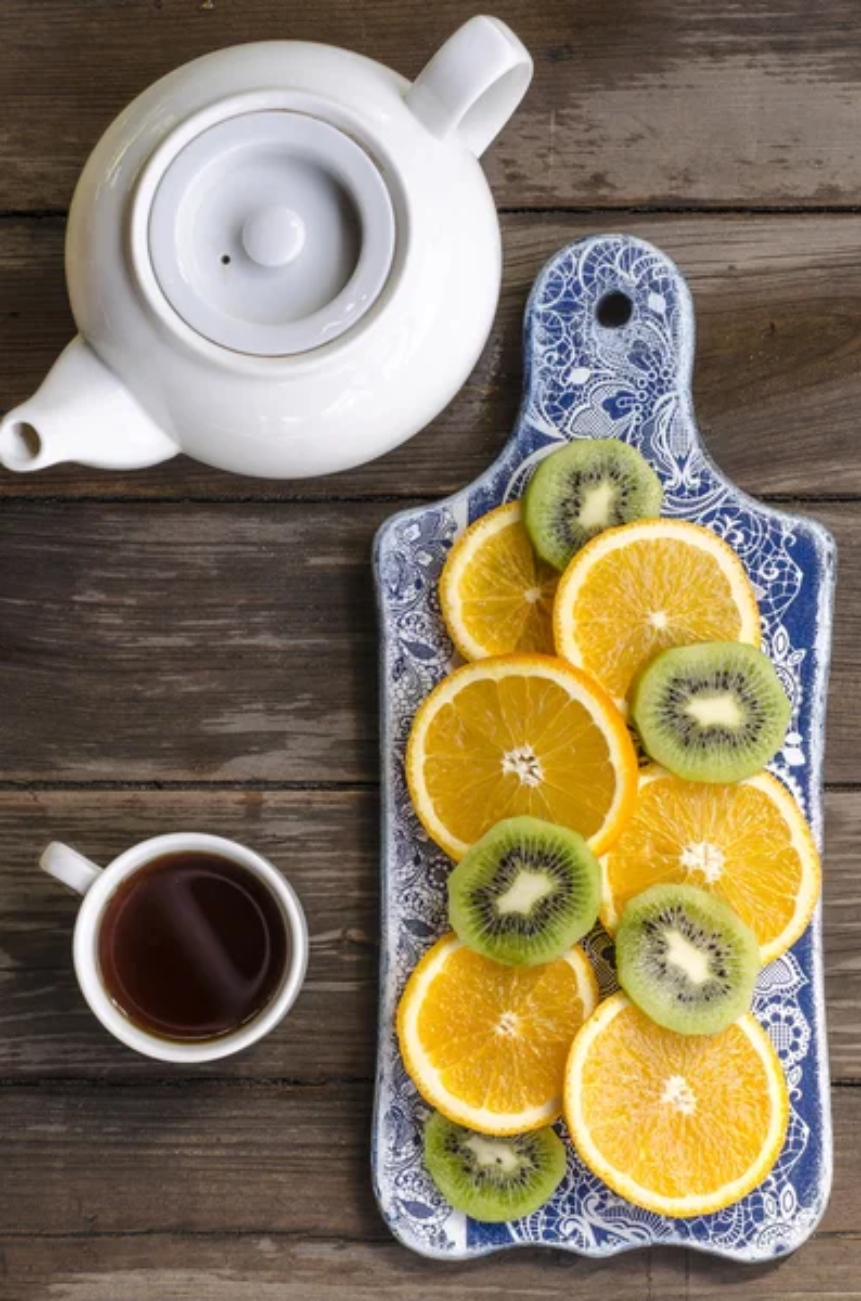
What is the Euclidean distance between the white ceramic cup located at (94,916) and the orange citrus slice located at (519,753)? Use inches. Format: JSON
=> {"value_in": 5.8}
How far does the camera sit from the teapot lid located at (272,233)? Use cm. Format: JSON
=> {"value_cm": 59.9}
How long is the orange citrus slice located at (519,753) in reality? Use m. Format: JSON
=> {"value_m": 0.073}
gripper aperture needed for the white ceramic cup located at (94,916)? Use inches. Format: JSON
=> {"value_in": 2.9}
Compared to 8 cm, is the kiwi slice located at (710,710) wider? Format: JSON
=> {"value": false}
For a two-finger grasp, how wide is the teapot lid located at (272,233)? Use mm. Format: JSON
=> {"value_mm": 69}
